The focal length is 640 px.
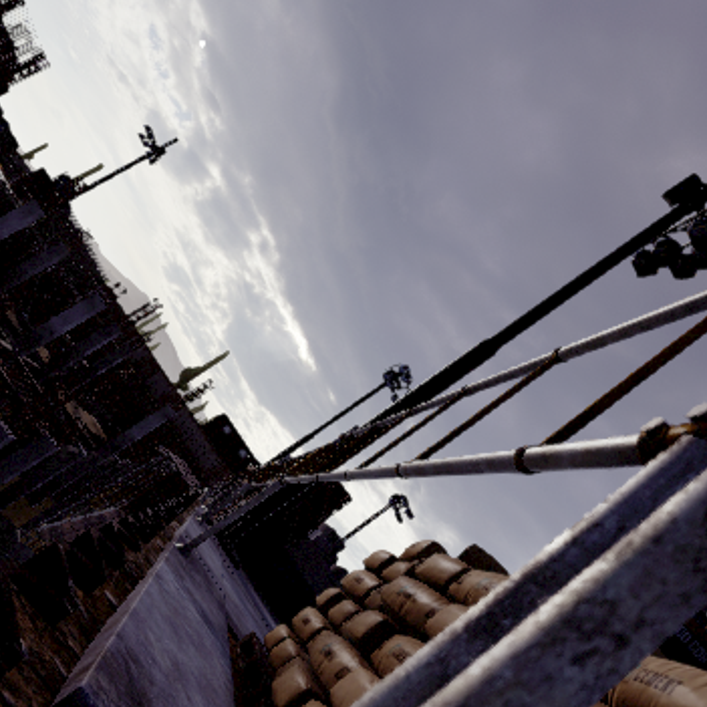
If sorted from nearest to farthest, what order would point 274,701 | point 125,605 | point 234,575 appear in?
point 125,605 < point 274,701 < point 234,575

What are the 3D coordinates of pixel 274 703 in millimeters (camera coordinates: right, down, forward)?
(-328, 1424, 2556)

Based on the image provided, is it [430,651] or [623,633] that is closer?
[623,633]

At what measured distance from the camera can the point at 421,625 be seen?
246 centimetres

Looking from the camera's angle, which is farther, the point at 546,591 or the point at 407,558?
the point at 407,558

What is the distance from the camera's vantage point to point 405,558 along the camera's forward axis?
4.02 meters

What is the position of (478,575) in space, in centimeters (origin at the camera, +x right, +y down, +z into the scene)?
(47, 86, 252)

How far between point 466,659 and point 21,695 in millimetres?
935

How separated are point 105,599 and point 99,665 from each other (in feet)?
2.81

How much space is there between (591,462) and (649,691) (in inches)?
44.7

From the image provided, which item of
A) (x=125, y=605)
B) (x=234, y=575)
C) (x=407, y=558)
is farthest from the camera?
(x=234, y=575)

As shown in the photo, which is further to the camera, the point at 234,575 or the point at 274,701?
the point at 234,575

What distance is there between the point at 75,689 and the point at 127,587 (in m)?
1.39

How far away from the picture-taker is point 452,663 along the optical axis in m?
0.48

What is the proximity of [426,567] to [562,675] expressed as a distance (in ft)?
8.88

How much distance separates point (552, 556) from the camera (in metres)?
0.53

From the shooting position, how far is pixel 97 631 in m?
1.81

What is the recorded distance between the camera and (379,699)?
1.56 feet

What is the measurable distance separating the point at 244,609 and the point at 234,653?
2.54 metres

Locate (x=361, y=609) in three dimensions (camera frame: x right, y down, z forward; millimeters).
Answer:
(28, 1451, 3620)

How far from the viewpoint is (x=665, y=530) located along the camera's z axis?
0.37 metres

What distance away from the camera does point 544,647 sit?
0.33 metres

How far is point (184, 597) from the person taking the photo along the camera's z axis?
298 cm
